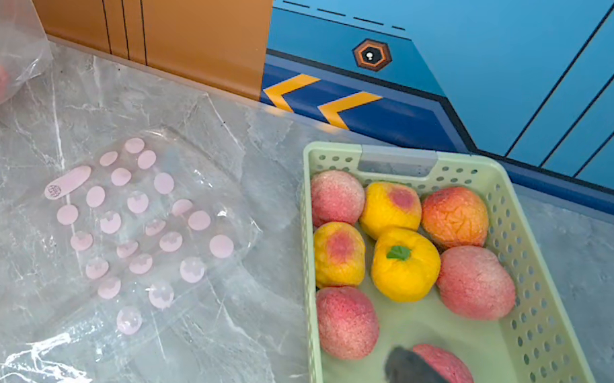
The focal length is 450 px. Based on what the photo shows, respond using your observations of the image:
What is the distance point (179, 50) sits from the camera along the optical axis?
67.9cm

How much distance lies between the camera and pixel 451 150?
70.1cm

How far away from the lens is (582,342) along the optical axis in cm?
57.8

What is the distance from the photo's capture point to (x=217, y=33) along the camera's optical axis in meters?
0.640

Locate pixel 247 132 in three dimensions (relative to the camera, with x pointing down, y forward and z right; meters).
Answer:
(-0.079, 0.651, -0.086)

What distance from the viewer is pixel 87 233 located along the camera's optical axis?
0.510 m

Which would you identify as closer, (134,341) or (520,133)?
(134,341)

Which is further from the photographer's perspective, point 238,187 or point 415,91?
point 415,91

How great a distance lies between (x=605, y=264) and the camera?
2.096 feet

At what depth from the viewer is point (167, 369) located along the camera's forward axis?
459 mm

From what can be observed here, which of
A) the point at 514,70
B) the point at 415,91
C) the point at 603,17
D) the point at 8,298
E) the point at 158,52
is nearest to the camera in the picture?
the point at 8,298

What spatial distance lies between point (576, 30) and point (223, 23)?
38.8cm

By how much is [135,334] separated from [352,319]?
21.4 cm

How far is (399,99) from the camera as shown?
659 mm

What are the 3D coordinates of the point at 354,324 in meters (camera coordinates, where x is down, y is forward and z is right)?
(0.110, 0.465, 0.035)

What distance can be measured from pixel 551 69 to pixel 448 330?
0.285 metres

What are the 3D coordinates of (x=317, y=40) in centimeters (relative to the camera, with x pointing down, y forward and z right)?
(-18.7, 61.5, 1.2)

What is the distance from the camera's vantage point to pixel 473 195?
573mm

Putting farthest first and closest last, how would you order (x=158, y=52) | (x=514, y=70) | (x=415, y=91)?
(x=158, y=52)
(x=415, y=91)
(x=514, y=70)

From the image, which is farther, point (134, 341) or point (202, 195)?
point (202, 195)

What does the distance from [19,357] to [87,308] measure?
0.261ft

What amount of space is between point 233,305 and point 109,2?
466 millimetres

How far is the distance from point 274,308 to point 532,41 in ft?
1.257
